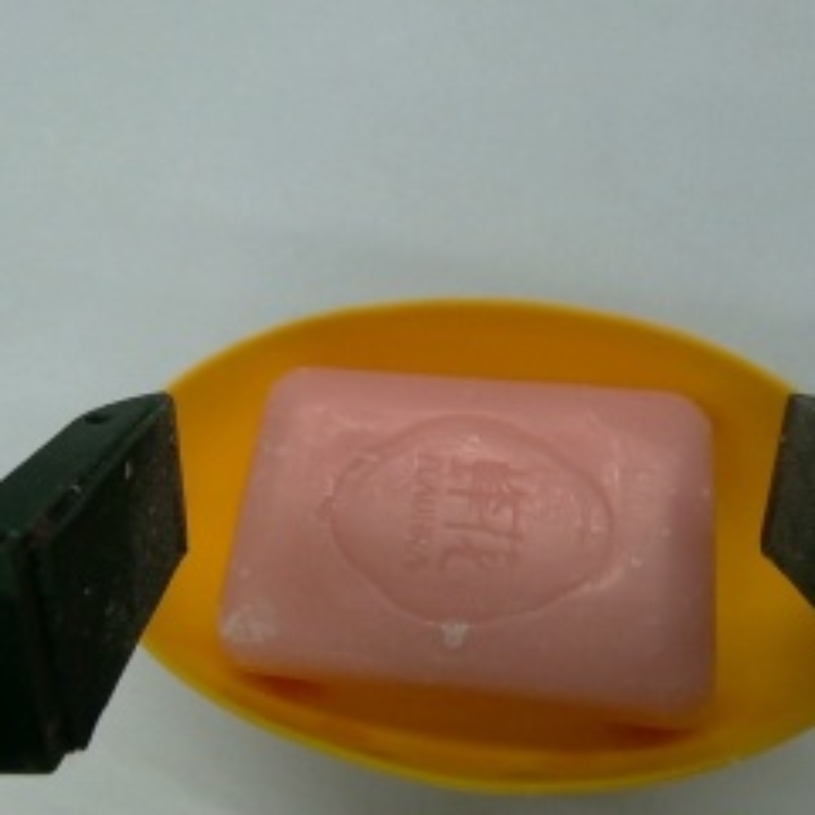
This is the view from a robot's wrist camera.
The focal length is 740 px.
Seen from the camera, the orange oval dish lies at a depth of 113 millimeters.
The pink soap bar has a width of 49 millimeters.
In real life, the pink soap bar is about 74 millimeters long.
